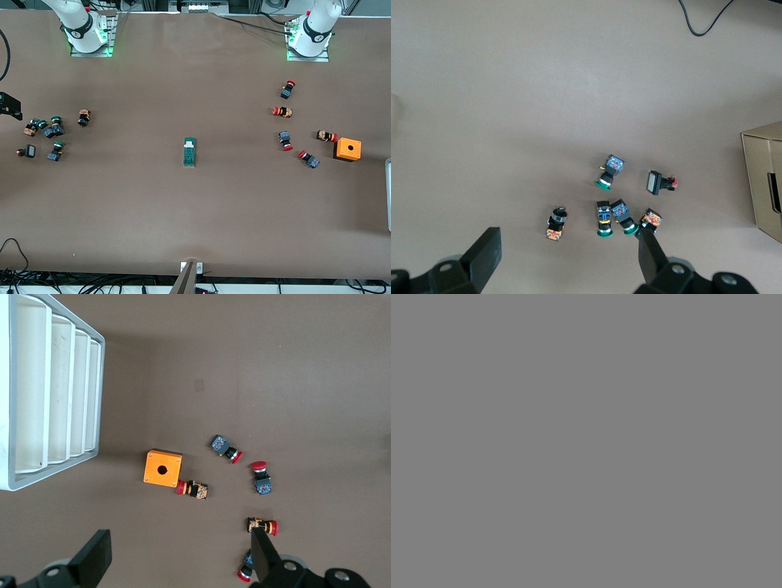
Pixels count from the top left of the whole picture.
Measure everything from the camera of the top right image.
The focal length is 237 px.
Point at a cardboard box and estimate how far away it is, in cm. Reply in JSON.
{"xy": [764, 178], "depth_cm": 49.3}
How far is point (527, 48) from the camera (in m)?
0.51
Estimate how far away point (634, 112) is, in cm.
52.9
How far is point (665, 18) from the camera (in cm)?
50.4
